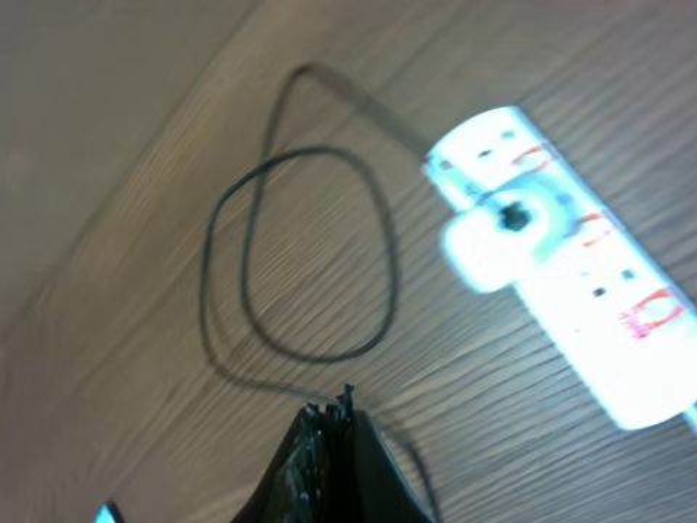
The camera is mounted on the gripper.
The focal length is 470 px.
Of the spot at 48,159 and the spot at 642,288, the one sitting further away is the spot at 48,159.
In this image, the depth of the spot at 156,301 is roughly 52 cm.
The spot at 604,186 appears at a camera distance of 29 cm.
